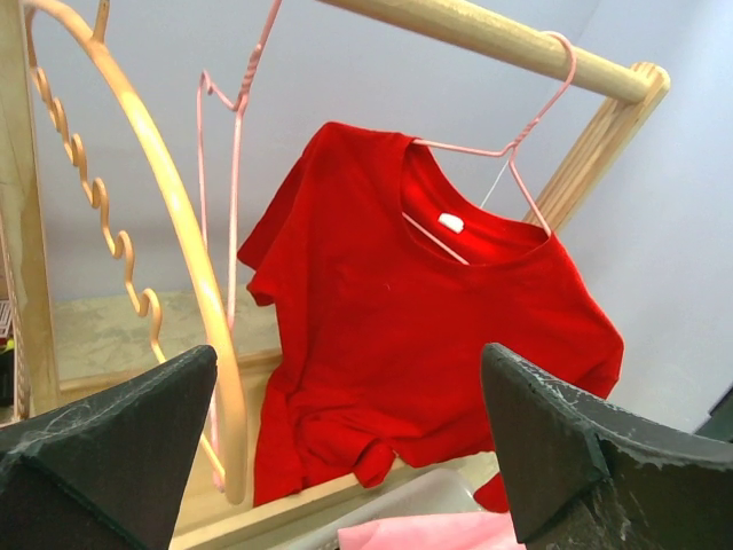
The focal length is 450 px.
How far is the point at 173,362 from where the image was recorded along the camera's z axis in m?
0.123

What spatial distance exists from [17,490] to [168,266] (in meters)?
0.736

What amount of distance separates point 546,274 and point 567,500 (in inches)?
14.62

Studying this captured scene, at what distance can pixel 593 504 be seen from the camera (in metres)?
0.076

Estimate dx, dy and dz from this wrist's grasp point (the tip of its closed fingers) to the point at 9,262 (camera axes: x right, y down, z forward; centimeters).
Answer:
(-20.6, -3.4, 11.2)

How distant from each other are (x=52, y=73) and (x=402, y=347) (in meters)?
0.515

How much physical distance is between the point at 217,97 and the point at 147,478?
1.950 feet

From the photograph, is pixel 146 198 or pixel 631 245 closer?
pixel 146 198

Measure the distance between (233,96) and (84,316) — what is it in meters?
0.399

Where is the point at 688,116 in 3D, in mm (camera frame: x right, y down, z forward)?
(506, -260, 703)

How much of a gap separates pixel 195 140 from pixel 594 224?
0.710m

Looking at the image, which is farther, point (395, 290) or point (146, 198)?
point (146, 198)

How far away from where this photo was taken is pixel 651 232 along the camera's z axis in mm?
759

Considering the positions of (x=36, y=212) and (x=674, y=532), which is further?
(x=36, y=212)

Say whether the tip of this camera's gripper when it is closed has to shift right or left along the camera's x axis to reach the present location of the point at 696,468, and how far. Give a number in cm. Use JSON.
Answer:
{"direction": "right", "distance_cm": 4.7}

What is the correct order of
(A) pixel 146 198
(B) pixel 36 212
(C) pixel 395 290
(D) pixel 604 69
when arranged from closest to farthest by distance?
(B) pixel 36 212 → (D) pixel 604 69 → (C) pixel 395 290 → (A) pixel 146 198

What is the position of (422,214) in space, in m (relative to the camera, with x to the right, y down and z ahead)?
(0.054, -0.069, 0.482)

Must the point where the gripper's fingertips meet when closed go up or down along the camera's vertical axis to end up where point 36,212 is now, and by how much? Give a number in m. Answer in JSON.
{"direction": "up", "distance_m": 0.062}

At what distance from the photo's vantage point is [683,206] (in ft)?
2.356

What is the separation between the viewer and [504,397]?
123mm

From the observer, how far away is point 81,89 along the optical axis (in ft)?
1.691

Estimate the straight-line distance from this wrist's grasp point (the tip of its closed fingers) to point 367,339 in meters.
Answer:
0.460

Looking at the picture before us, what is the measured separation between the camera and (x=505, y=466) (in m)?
0.123

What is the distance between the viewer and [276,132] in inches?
26.50

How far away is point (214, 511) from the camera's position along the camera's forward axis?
532 millimetres

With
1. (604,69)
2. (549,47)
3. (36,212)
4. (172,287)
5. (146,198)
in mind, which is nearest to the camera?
(36,212)

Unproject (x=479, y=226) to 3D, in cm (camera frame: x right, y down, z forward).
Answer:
(11.2, -5.5, 46.5)
